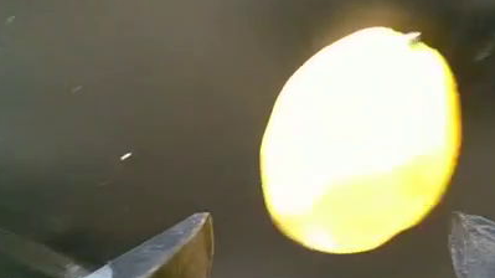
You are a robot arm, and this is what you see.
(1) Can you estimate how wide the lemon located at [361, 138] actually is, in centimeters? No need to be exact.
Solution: Close to 6 cm.
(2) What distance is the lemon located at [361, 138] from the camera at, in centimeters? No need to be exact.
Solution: Estimated at 11 cm.
